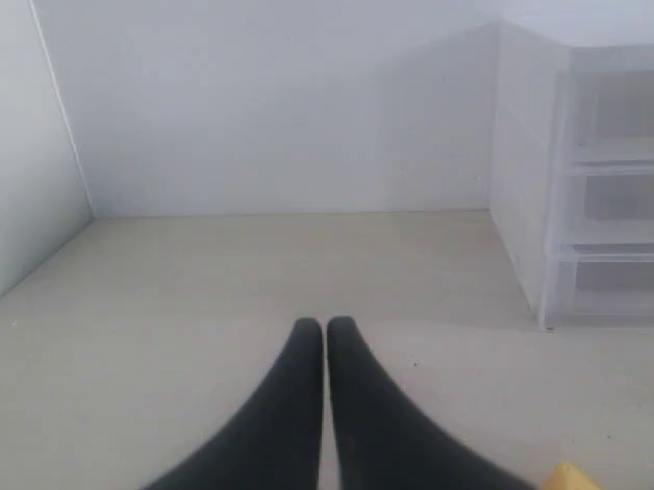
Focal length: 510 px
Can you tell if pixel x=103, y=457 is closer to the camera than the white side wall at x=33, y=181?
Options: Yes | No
Yes

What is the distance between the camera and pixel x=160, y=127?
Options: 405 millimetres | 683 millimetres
683 millimetres

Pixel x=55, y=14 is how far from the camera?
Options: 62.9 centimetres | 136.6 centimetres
62.9 centimetres

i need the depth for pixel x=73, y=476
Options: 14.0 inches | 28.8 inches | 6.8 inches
14.0 inches

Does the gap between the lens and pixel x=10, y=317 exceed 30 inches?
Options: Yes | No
No

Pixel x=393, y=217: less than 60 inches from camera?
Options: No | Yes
Yes

